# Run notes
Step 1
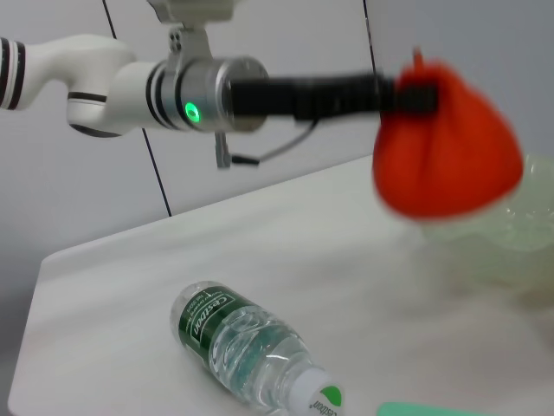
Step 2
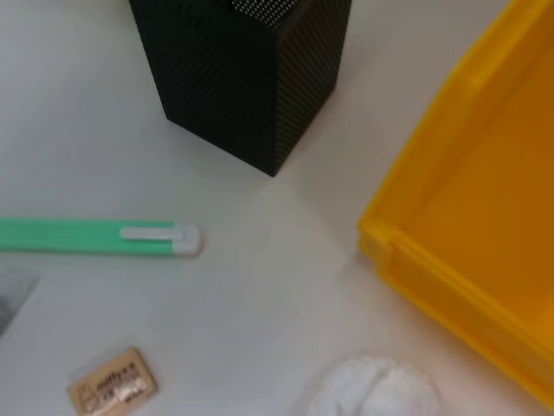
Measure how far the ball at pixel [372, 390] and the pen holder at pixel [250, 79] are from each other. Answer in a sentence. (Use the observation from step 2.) It comes to 14.2 centimeters.
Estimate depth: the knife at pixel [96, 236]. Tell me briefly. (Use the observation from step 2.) About 25.7 centimeters.
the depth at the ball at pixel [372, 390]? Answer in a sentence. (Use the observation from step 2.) I'd estimate 22.9 centimeters.
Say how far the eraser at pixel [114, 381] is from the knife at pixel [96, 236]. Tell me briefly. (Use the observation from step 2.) Roughly 7.1 centimeters.
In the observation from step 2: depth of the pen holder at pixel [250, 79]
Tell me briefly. 21.6 centimeters, roughly.
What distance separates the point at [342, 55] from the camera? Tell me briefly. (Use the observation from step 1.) Close to 89.1 centimeters.
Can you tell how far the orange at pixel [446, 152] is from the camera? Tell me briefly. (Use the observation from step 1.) Somewhere near 33.2 centimeters.
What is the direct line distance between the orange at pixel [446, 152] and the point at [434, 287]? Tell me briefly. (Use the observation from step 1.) Around 18.1 centimeters, point to point.
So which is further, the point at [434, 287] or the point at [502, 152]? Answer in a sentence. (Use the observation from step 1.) The point at [434, 287], it's more distant.
